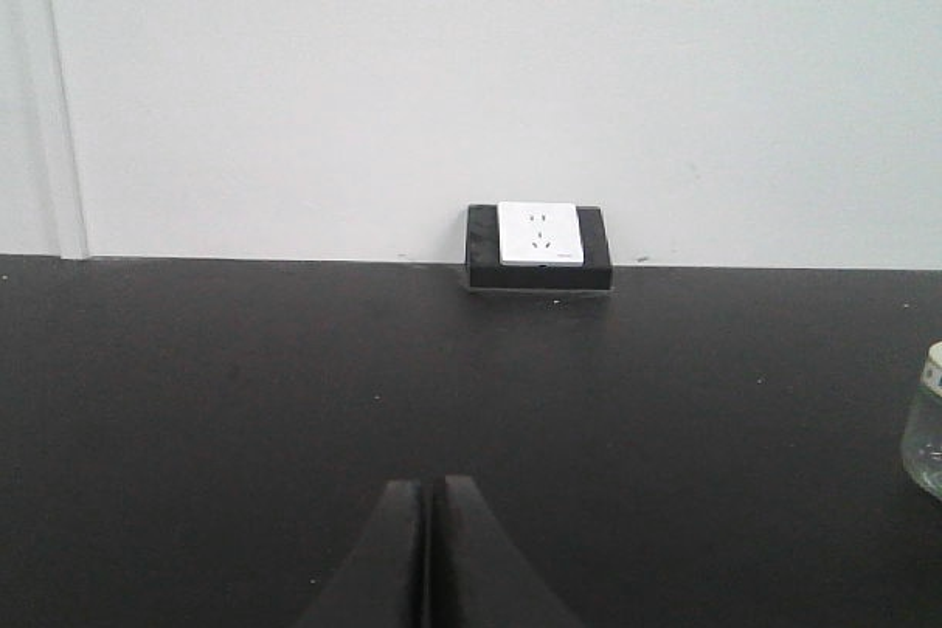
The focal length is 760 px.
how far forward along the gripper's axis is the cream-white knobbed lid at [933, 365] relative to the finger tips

Around 287 mm

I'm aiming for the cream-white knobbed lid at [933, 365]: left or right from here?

Right

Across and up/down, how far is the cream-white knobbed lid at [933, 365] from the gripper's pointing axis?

286 mm to the right and 99 mm down

